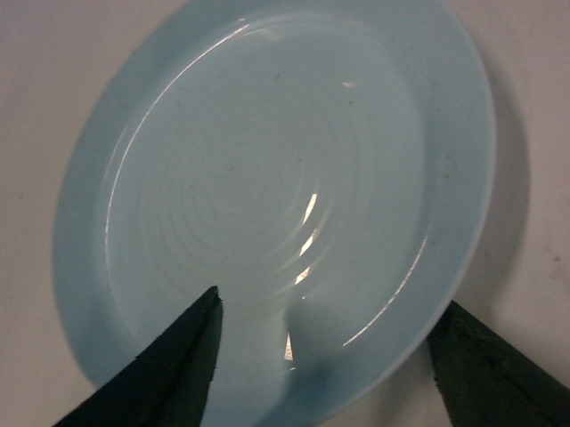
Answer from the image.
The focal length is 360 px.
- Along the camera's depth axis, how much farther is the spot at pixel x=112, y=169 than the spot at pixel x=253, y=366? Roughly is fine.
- 6 cm.
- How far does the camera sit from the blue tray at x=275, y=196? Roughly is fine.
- 13 cm.
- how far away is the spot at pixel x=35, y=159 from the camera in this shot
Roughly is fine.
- 23 cm.
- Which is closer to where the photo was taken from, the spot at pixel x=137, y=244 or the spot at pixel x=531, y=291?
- The spot at pixel x=531, y=291.
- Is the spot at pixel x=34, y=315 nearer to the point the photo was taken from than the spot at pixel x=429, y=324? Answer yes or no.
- No.
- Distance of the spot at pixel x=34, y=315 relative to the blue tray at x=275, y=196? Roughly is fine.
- 15 cm.
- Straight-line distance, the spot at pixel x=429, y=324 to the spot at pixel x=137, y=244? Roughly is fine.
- 13 cm.
